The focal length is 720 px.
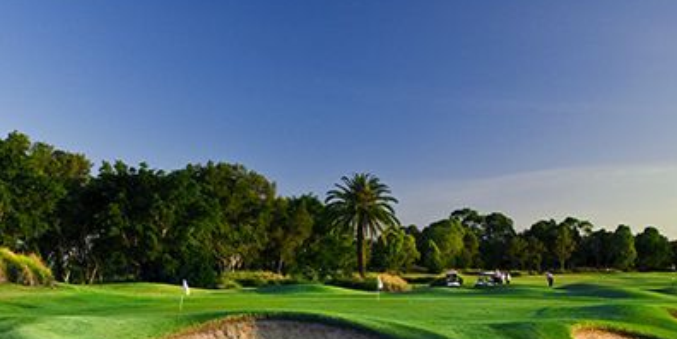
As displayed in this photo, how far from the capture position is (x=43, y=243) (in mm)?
74231

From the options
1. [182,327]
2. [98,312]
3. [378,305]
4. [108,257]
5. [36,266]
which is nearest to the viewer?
[182,327]

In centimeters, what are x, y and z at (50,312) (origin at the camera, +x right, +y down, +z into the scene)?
(-1091, 540, 2596)

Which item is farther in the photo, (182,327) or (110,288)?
(110,288)

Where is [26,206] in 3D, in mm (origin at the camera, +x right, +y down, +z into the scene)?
(-26169, 3047, 57785)

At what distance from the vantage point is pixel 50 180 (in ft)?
201

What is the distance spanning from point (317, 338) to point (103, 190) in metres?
54.8

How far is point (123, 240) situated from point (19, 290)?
3517cm

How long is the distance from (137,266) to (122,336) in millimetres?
57703

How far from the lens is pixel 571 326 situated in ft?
75.3

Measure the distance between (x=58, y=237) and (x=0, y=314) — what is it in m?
53.1

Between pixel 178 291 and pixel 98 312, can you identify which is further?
pixel 178 291

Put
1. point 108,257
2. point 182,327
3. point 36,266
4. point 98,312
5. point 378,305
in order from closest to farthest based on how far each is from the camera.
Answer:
1. point 182,327
2. point 98,312
3. point 378,305
4. point 36,266
5. point 108,257

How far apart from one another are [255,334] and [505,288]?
31.8 meters

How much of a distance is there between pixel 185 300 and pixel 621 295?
27.9 metres

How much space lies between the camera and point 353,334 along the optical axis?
2132 centimetres

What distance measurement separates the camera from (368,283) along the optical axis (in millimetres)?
68730

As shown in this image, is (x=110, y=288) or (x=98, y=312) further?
(x=110, y=288)

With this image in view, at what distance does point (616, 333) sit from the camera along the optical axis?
78.7 ft

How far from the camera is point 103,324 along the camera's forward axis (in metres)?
19.5

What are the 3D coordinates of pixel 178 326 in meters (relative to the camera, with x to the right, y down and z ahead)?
(-4.63, 4.53, 20.22)

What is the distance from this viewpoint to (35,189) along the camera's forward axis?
58.6m

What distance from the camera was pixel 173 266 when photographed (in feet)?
224
